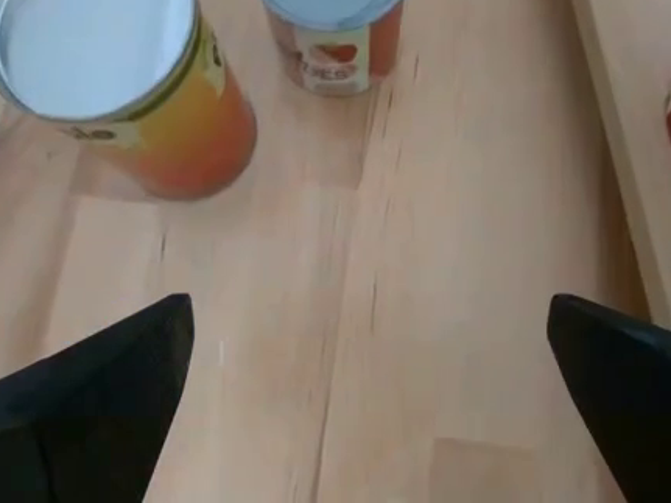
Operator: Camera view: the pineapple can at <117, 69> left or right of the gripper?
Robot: left
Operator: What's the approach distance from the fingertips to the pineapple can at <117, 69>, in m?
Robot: 0.061
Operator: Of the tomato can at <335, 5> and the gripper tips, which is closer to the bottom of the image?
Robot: the gripper tips
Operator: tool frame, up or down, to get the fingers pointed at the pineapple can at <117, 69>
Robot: up
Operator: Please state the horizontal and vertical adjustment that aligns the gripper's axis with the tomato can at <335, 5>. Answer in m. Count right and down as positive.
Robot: (-0.009, -0.067)
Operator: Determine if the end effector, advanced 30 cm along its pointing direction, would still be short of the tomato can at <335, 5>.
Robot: no
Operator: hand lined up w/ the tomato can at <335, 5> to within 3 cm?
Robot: no
